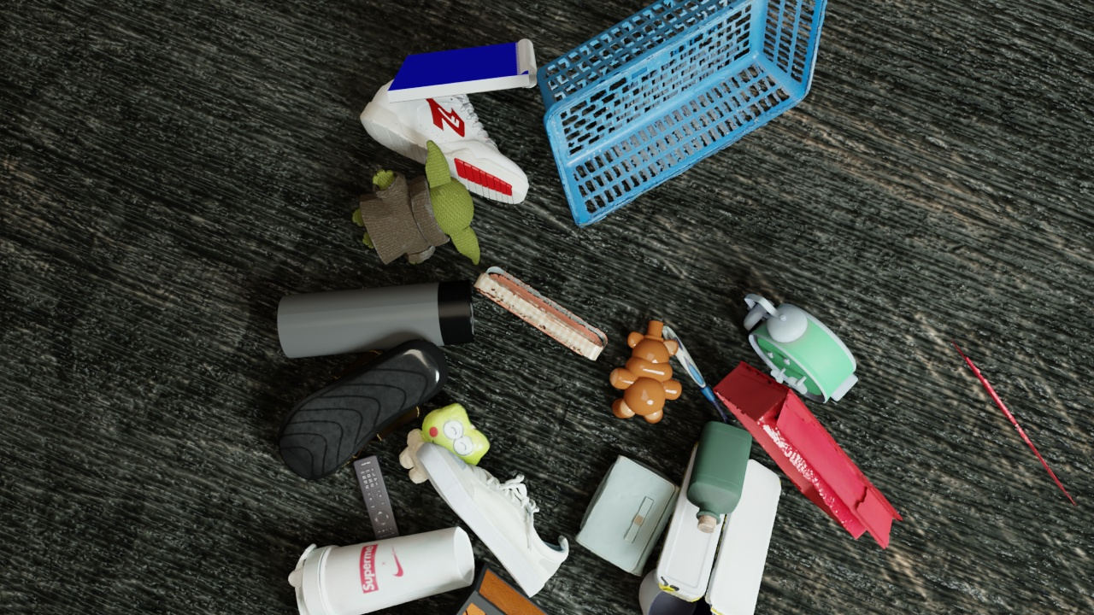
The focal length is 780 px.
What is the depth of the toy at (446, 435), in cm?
101.4
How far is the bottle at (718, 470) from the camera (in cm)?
94.5
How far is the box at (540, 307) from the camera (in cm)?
101.3
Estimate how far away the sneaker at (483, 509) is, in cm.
98.1
